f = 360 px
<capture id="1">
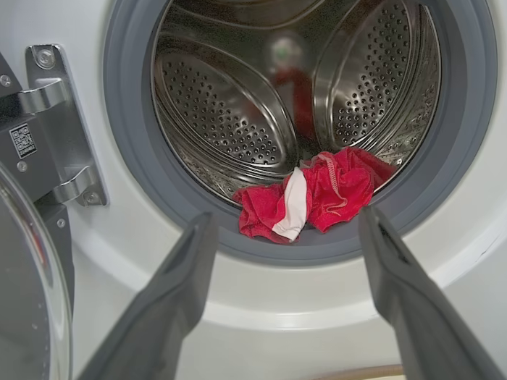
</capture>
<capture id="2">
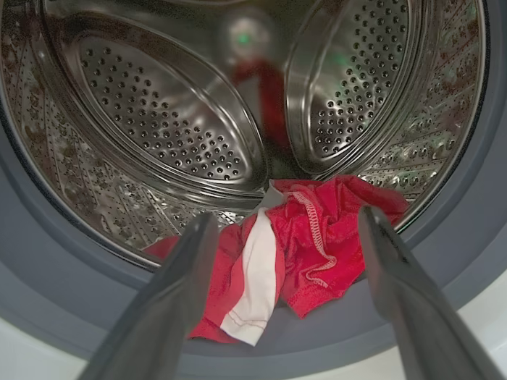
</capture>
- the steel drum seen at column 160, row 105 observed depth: 46.7 centimeters
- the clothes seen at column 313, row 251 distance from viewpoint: 27.0 centimeters
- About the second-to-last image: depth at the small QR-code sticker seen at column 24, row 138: 24.8 centimeters
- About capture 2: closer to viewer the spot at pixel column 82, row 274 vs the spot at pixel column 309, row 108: The spot at pixel column 82, row 274
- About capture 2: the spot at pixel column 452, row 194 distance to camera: 22.5 centimeters
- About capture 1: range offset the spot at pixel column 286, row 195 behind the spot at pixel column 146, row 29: 14.3 centimeters
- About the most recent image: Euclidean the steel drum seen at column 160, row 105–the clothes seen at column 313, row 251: 30.0 centimeters
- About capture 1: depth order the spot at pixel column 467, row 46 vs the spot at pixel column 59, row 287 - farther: The spot at pixel column 467, row 46
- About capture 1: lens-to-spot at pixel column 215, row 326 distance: 39.4 centimeters
